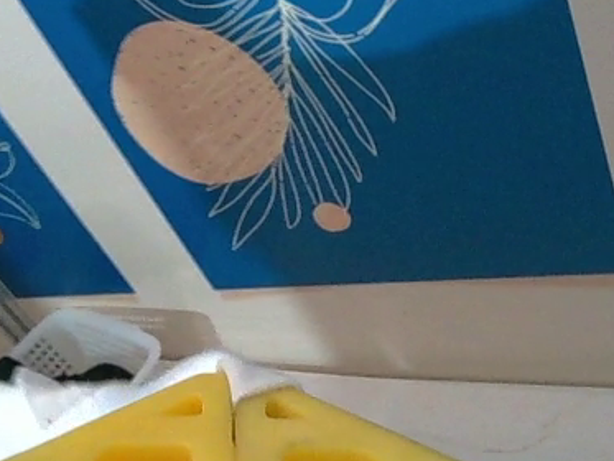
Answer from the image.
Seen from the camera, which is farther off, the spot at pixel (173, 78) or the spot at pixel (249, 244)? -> Probably the spot at pixel (249, 244).
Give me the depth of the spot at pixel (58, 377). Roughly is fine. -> It's 35 inches away.
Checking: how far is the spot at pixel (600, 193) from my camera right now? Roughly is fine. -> The spot at pixel (600, 193) sits about 19 inches away.
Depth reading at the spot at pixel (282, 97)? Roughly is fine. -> Its depth is about 20 inches.
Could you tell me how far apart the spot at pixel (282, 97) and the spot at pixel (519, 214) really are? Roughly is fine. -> Just about 8 inches.
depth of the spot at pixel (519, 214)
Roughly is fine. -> 21 inches from the camera.
